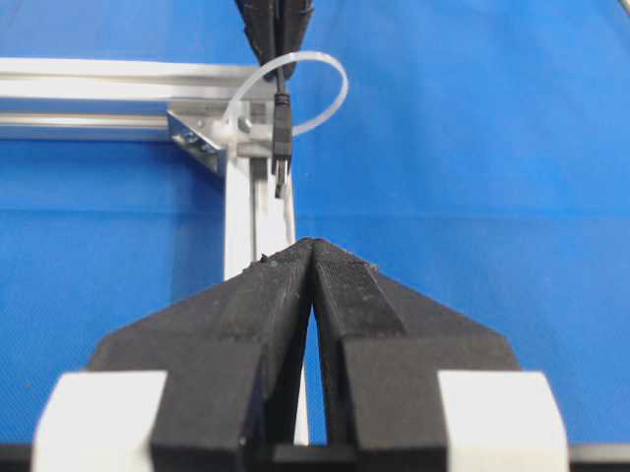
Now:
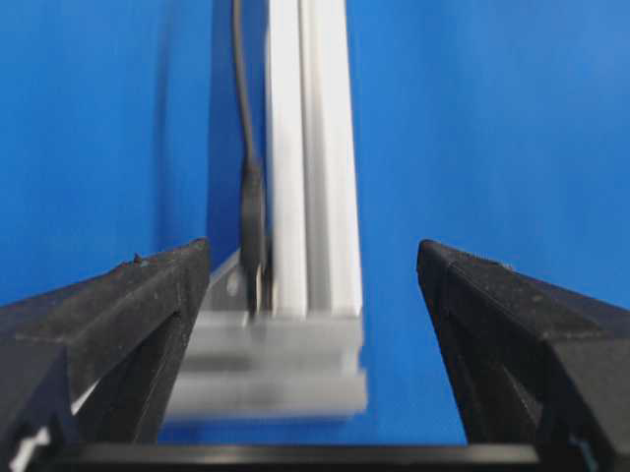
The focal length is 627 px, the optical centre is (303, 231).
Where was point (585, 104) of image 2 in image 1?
out of view
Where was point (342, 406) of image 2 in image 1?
out of view
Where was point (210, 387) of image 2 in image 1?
out of view
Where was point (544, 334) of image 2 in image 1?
on the gripper
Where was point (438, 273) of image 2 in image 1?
on the gripper
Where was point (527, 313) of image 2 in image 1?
on the gripper
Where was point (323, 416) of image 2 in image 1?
out of view
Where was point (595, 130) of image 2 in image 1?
out of view
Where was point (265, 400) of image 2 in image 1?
out of view
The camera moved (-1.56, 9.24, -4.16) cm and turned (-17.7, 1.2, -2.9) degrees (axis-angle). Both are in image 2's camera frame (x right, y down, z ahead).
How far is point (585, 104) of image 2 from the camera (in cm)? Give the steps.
Same point in image 1: out of view, so can't triangulate
Depth by eye ≈ 29.2 cm
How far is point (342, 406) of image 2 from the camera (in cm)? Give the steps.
Same point in image 1: out of view, so can't triangulate
Depth by eye ≈ 20.4 cm
